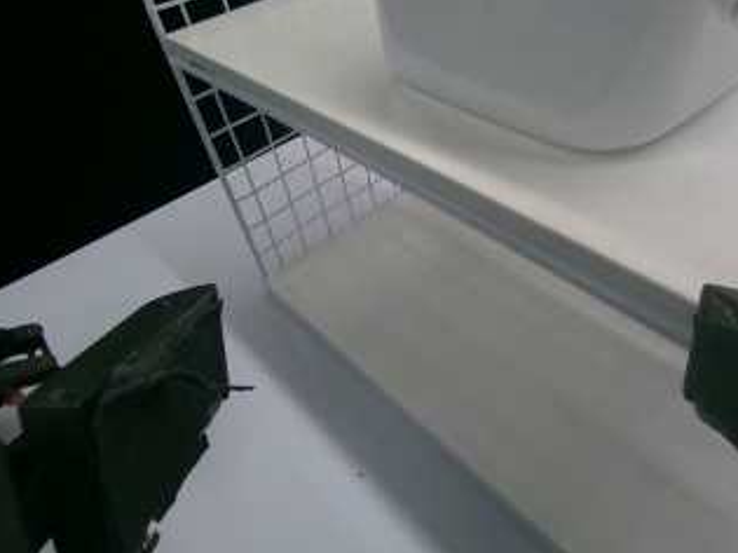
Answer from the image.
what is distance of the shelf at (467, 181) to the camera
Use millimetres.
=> about 149 millimetres
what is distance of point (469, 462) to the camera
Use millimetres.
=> about 280 millimetres
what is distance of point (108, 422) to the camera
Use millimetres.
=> about 64 millimetres
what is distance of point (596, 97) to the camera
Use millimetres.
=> about 138 millimetres
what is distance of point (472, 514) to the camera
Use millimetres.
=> about 276 millimetres
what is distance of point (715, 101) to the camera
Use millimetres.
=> about 159 millimetres
